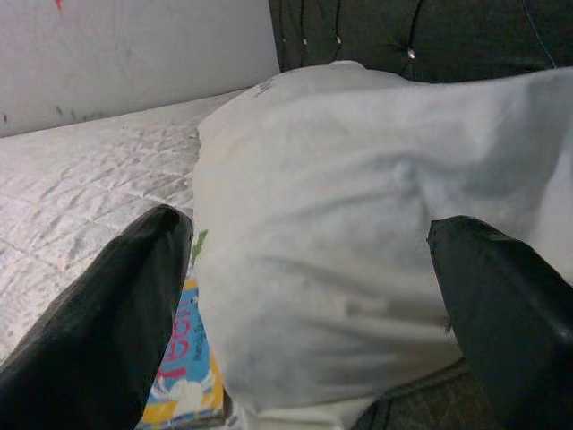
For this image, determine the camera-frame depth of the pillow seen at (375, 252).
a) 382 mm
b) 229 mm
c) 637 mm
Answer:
b
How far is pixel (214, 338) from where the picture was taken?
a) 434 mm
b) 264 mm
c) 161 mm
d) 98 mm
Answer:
b
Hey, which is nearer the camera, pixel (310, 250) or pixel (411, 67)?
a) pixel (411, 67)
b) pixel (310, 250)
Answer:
b
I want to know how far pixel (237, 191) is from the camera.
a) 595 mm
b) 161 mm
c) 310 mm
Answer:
c
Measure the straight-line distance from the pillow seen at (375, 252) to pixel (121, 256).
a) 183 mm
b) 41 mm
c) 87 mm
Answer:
a
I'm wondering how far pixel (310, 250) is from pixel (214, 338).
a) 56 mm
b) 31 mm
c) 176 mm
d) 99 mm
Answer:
d
